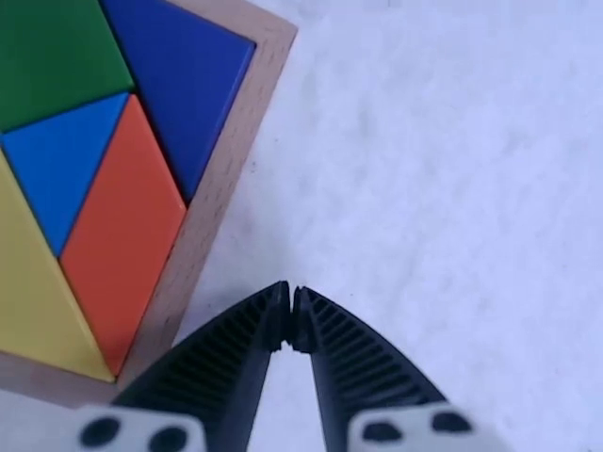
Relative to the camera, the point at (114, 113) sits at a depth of 111 mm.
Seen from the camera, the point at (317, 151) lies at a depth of 133 mm.
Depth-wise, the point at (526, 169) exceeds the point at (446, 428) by 76 mm.
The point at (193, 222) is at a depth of 117 mm.
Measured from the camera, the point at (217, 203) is 118 mm away.
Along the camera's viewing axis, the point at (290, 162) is 131 mm out.
